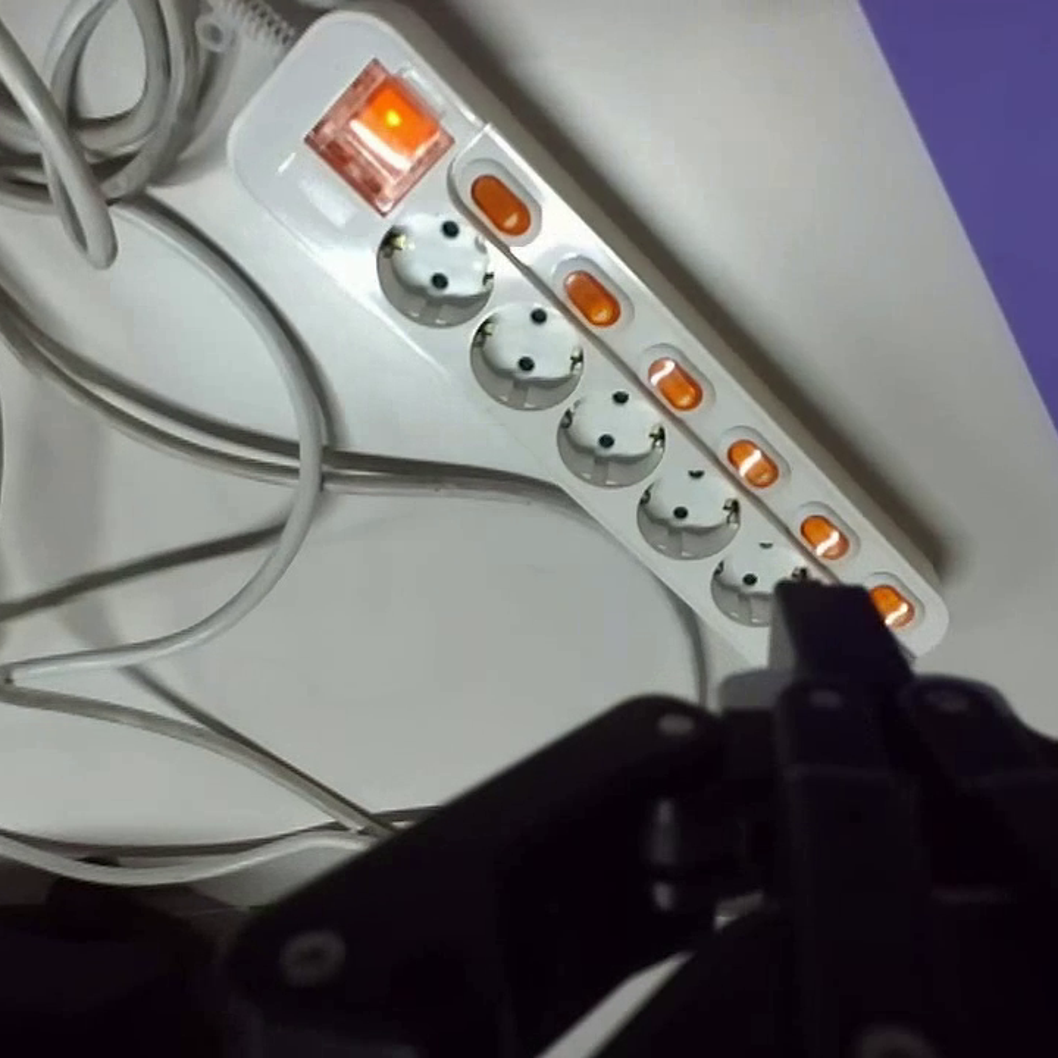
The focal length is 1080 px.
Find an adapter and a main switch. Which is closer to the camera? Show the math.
Adapter: pixel (612, 360), depth ~ 37.3 cm
Main switch: pixel (379, 137), depth ~ 33.7 cm
Compare the depths: 33.7 < 37.3
Closer: main switch
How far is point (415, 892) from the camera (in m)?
0.092
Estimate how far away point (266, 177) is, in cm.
34.1
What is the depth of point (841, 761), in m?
0.109
